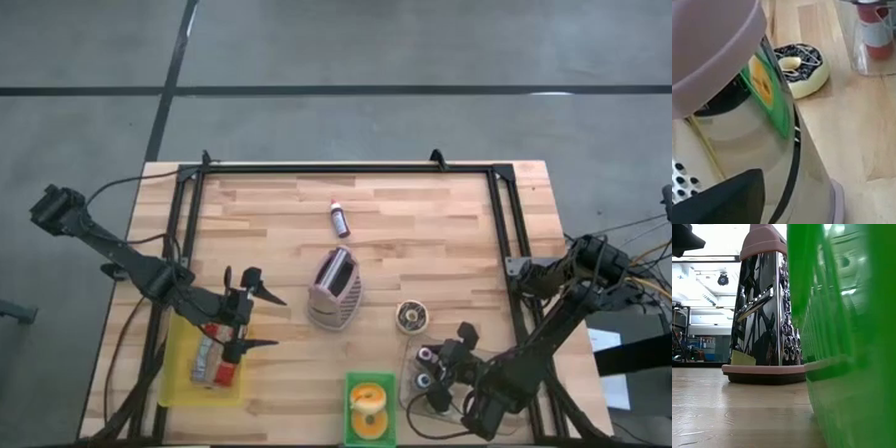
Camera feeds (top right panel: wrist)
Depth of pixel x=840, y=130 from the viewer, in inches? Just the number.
15.1

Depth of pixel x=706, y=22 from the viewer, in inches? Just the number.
5.9

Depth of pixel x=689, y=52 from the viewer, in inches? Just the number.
5.8

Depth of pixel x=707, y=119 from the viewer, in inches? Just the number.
6.6

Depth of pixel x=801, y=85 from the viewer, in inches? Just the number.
16.4

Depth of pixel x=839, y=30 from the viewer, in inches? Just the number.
20.2

